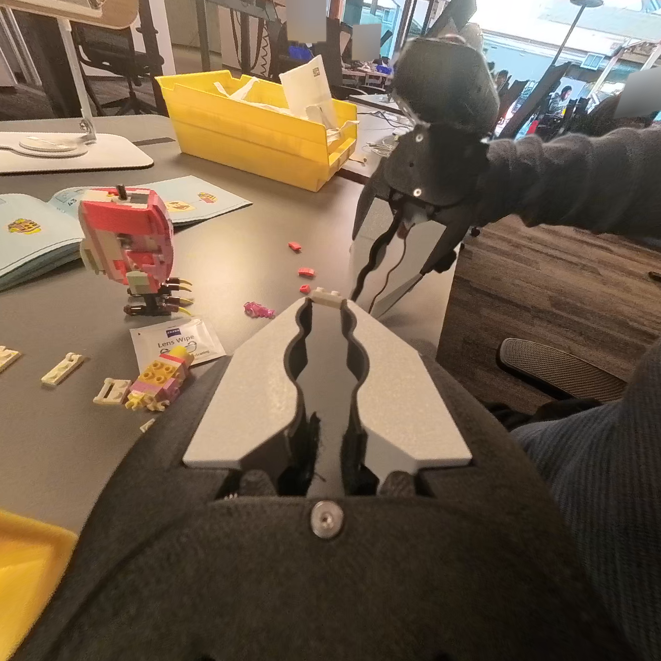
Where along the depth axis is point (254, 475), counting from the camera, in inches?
2.4 inches
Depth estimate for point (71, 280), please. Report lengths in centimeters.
23.6 centimeters
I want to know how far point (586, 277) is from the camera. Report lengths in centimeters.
209.5 centimeters
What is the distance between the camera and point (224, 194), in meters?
0.413 meters
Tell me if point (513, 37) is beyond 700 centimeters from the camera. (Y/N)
N
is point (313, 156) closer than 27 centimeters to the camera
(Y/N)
N
